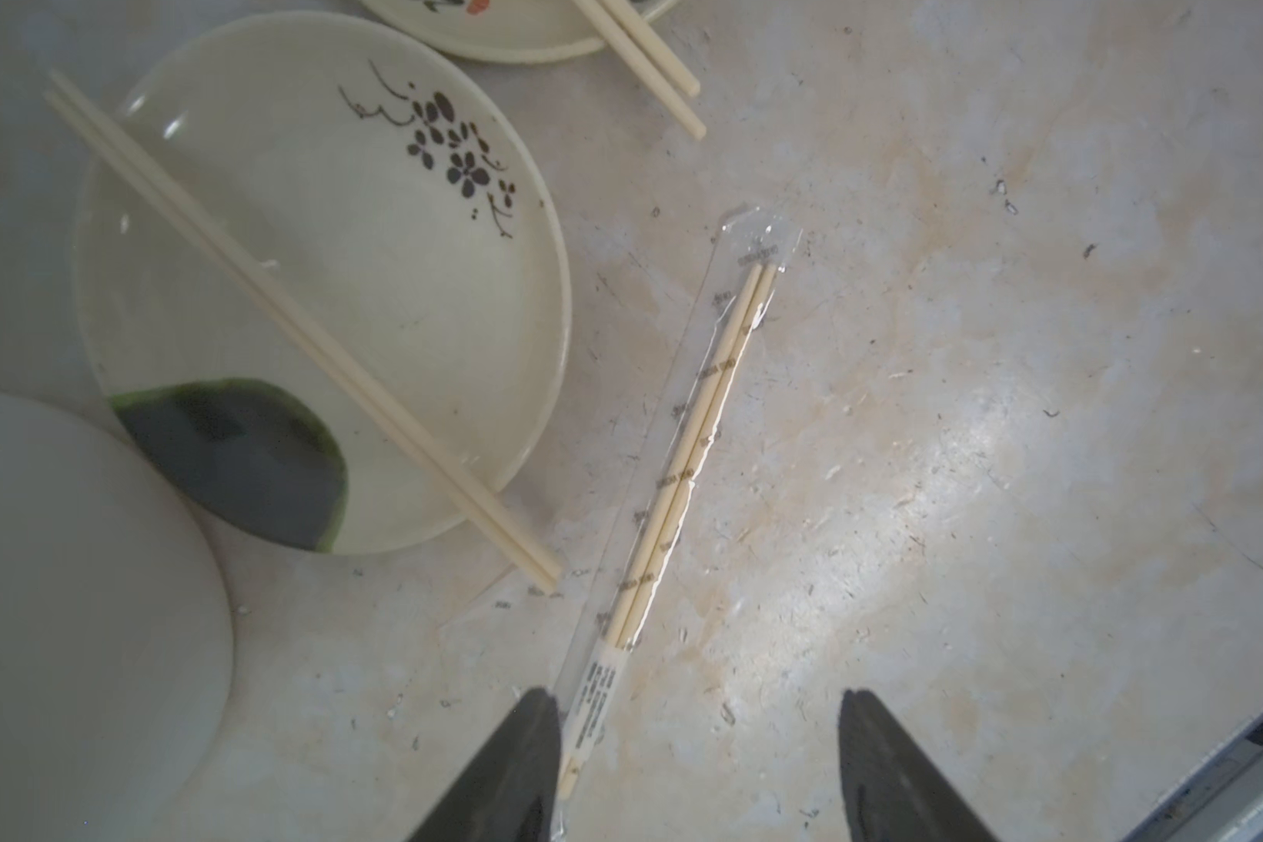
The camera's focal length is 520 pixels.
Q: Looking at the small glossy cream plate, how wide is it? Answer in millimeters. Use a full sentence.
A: Width-wise, the small glossy cream plate comes in at 151 mm.
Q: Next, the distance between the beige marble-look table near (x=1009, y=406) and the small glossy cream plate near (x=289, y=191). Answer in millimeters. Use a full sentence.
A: The distance from the beige marble-look table to the small glossy cream plate is 243 mm.
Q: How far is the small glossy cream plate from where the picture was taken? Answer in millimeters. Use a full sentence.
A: The image puts the small glossy cream plate at a depth of 158 mm.
